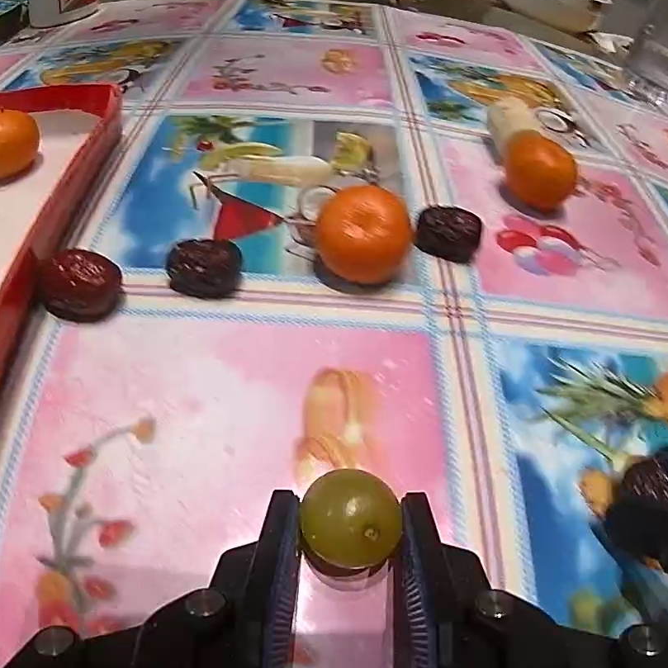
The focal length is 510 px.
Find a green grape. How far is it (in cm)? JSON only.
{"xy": [348, 510], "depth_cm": 10.8}
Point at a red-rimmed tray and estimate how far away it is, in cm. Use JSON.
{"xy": [87, 111], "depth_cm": 20.9}
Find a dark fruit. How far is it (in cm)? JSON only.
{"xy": [77, 283], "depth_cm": 14.6}
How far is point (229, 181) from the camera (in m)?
0.209
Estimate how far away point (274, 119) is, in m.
0.246
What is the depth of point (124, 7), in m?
0.384
